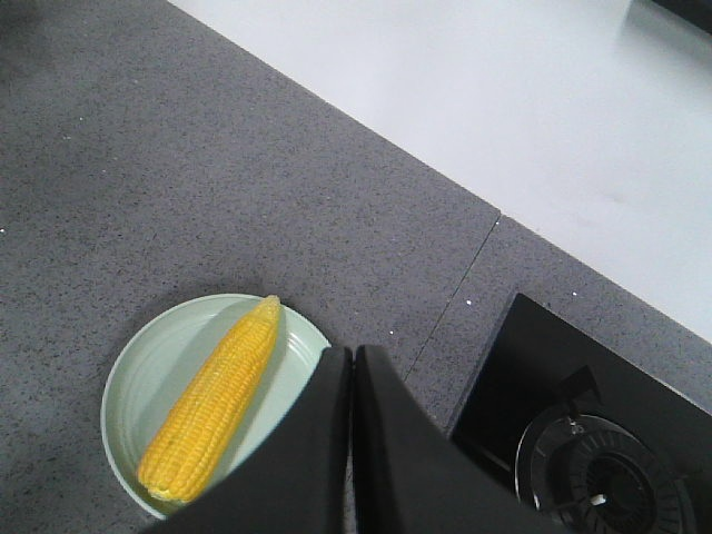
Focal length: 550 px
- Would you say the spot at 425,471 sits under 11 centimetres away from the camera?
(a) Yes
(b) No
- a
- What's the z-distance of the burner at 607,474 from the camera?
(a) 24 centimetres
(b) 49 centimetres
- b
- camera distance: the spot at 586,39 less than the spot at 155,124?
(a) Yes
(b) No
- a
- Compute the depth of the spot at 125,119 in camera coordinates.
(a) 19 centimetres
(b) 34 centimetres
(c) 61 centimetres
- c
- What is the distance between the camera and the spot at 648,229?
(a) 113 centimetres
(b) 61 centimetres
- b
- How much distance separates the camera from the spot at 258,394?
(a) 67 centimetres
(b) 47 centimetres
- b
